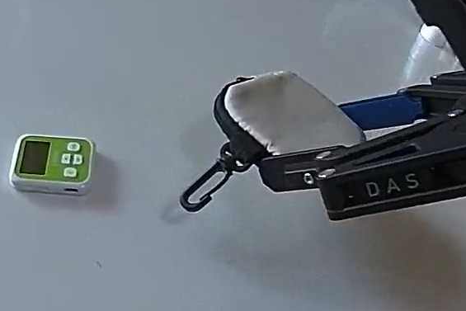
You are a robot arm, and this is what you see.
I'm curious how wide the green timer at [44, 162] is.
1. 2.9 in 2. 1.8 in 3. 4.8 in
2.
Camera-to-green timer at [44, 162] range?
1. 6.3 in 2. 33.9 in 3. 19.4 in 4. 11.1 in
4.
